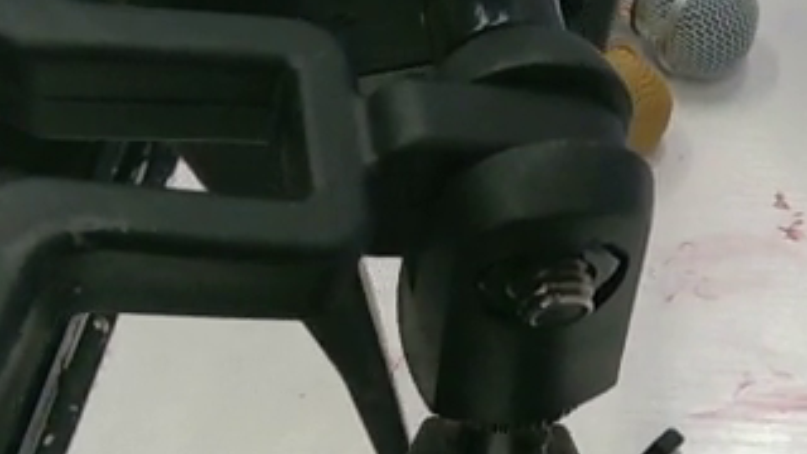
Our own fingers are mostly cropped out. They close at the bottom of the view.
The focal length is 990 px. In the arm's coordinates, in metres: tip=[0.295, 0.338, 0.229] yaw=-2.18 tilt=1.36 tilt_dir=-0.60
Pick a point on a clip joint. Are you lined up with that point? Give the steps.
Clip joint: pixel (520, 250)
Where the gripper would land if lowered straight down: (506, 448)
Offset right in the picture ≈ 0.007 m
Offset up in the picture ≈ 0.002 m
Picture right, in the arm's axes = (cos(yaw), sin(yaw)) = (cos(-2.18), sin(-2.18)) = (-0.572, -0.820)
Picture up, in the arm's axes = (-sin(yaw), cos(yaw)) = (0.820, -0.572)
Move = offset right * picture right + offset up * picture up = 0.007 * (-0.572, -0.820) + 0.002 * (0.820, -0.572) = (-0.002, -0.007) m
Goal = tip + move = (0.295, 0.338) + (-0.002, -0.007) = (0.293, 0.331) m
Length of the move = sqrt((-0.002)^2 + (-0.007)^2) = 0.007 m
Lined up (within 0.02 m)? 0.007 < 0.02, so yes
